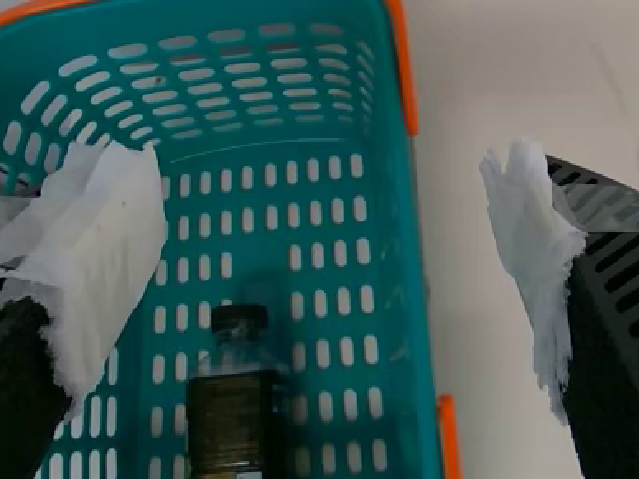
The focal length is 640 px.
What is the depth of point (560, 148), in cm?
37.3
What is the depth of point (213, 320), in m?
0.45
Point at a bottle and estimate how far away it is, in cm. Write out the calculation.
Location: (237, 446)
Endpoints: (188, 437), (285, 436)
Size in the image = √((285 - 188)² + (437 - 436)²) = 97 px
Real size ≈ 6.2 cm
Depth = focal length · real size / size in the image = 640 · 6.2 / 97 = 40.9 cm
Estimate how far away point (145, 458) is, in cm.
46.7
